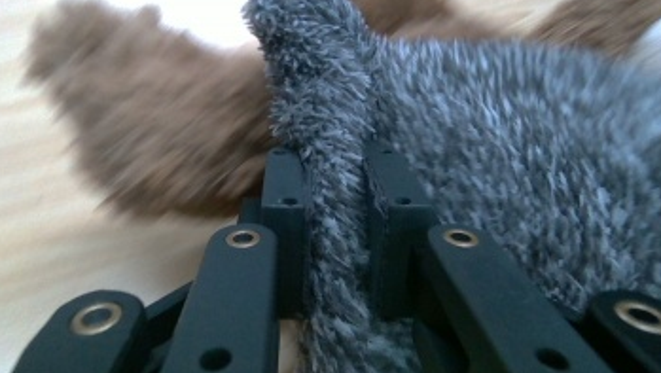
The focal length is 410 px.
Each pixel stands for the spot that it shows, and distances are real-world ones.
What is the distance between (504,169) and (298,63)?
0.059 meters

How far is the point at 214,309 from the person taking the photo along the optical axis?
0.058 m

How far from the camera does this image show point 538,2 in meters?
0.392

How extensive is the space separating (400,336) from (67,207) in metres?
0.184

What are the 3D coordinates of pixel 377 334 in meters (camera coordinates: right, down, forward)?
(0.009, 0.029, 0.082)

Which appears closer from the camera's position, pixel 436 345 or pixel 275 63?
pixel 436 345

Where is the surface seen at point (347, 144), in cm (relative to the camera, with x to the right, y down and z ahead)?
(0.4, -1.0, 9.9)

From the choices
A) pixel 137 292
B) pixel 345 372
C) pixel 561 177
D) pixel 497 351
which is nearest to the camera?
pixel 497 351

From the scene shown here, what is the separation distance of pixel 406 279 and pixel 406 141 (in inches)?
1.70

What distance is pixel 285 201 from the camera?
3.29 inches

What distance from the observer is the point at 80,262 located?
181 mm

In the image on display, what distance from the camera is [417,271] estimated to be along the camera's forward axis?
0.269 feet

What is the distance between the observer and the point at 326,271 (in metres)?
0.087

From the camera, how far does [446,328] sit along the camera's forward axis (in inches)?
2.88

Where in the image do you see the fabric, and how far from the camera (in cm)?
(328,146), 9.8 cm

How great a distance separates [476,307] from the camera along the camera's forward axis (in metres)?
0.059

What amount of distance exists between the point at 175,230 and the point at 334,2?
13.7 centimetres

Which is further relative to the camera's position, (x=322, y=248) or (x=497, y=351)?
(x=322, y=248)
